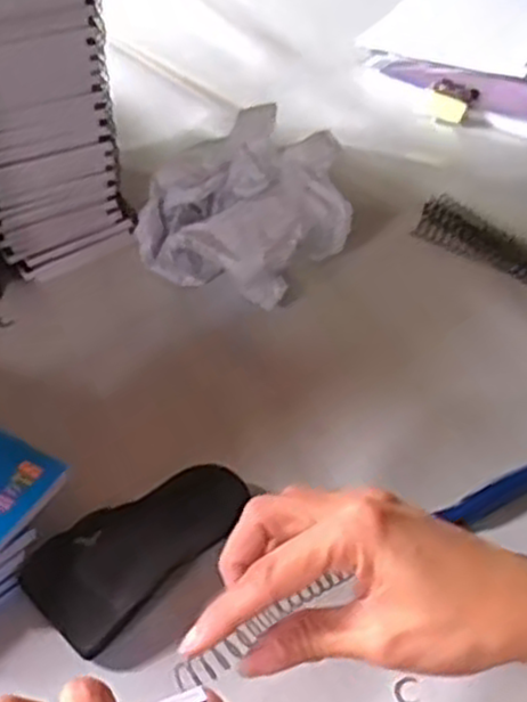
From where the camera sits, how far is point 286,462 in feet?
1.550

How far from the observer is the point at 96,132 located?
54.9cm

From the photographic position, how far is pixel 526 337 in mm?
558

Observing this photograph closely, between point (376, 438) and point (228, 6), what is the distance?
1.775ft

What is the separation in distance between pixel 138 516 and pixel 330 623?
145mm

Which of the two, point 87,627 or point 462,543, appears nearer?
point 462,543

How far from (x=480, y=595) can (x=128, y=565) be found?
0.184 metres

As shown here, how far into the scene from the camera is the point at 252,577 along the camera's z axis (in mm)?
316

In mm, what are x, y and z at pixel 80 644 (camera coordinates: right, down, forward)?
(-86, 139, 394)

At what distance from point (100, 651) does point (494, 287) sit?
343mm

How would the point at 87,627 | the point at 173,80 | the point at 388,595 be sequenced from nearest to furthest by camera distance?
the point at 388,595, the point at 87,627, the point at 173,80

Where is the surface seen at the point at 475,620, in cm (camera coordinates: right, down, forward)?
(7.3, 9.4, 30.4)

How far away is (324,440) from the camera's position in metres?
0.479

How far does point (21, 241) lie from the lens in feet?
1.870

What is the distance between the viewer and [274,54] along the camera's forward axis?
77.1cm

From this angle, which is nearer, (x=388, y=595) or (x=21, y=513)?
(x=388, y=595)

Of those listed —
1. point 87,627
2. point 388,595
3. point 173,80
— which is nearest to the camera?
point 388,595

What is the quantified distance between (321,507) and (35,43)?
319mm

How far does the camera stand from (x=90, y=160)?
0.560m

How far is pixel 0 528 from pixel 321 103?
497 millimetres

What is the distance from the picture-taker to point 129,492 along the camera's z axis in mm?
467

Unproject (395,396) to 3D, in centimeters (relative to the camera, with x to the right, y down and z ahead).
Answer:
(7.2, 2.6, 49.2)
